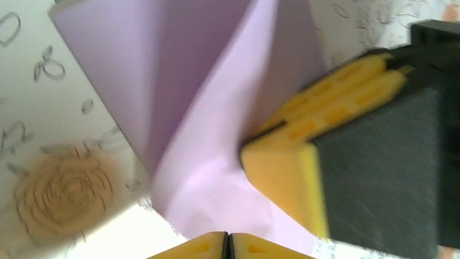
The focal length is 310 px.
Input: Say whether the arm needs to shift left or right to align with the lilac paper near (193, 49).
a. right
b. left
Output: b.
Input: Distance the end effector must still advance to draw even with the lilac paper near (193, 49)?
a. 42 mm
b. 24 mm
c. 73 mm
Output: a.
